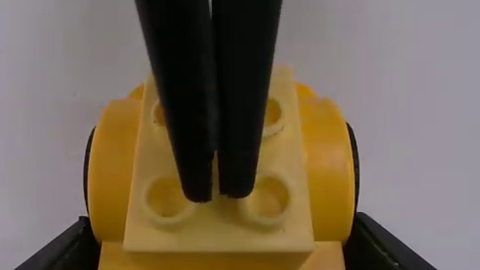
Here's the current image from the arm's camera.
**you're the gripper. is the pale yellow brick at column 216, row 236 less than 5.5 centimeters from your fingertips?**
yes

